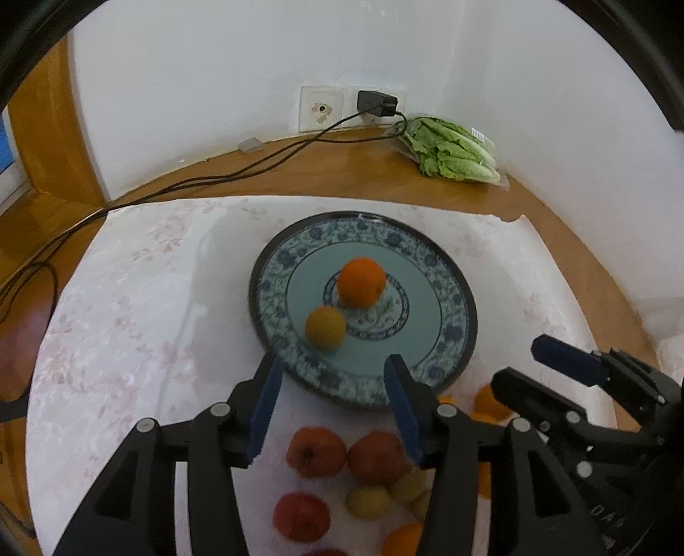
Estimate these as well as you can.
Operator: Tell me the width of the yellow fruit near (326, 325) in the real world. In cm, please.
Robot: Probably around 2.6 centimetres.
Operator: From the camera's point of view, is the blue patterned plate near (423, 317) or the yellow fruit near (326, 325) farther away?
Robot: That's the blue patterned plate.
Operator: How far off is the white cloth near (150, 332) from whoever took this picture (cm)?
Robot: Roughly 16.1 centimetres.
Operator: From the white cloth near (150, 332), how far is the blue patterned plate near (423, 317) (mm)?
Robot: About 209 millimetres.
